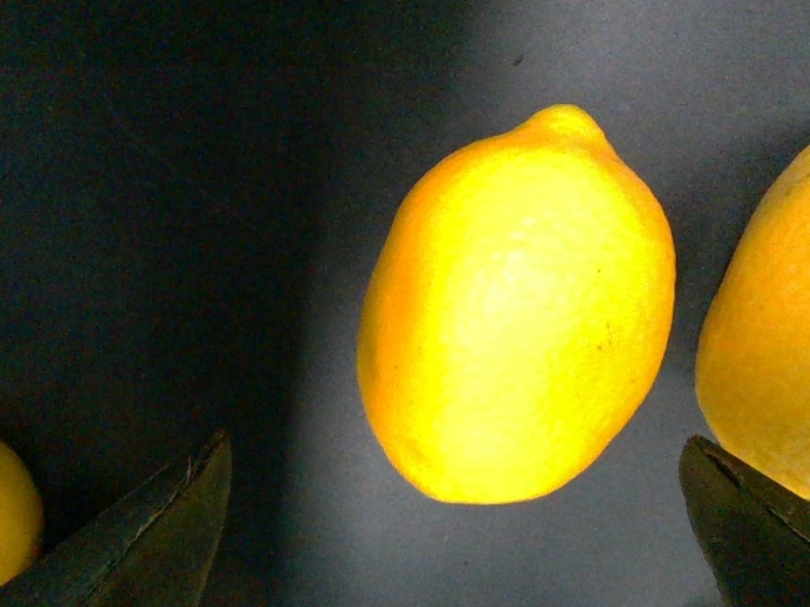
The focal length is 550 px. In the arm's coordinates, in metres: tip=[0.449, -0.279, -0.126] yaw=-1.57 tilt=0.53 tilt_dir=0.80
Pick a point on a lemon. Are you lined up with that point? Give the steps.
Lemon: at (520, 310)
Going straight down, the gripper lands at: (455, 449)
Gap right in the image: about 0.011 m
Gap up in the image: about 0.027 m
Image right, in the arm's axes = (cos(yaw), sin(yaw)) = (cos(-1.57), sin(-1.57)) = (0.001, -1.000)
Image up, in the arm's axes = (-sin(yaw), cos(yaw)) = (1.000, 0.001)
Move = gap right * image right + gap up * image up = 0.011 * (0.001, -1.000) + 0.027 * (1.000, 0.001) = (0.027, -0.011) m
New position = tip + move = (0.449, -0.279) + (0.027, -0.011) = (0.476, -0.290) m
Length of the move = sqrt(0.027^2 + (-0.011)^2) = 0.029 m
Lined up (within 0.02 m)? 0.029 >= 0.02, so no
